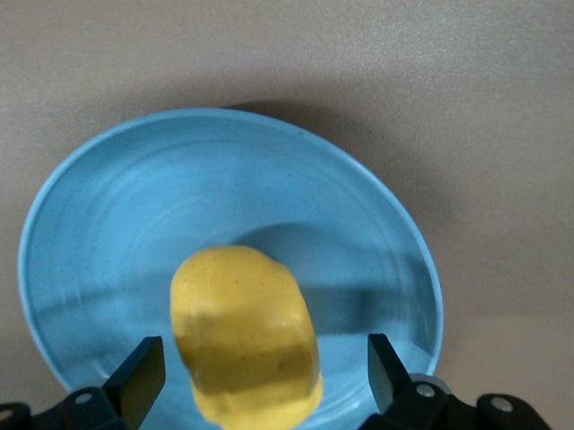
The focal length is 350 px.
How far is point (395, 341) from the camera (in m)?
0.16
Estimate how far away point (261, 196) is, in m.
0.16
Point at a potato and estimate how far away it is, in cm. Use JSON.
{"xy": [244, 333], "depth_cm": 13.2}
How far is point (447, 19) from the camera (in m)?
0.13
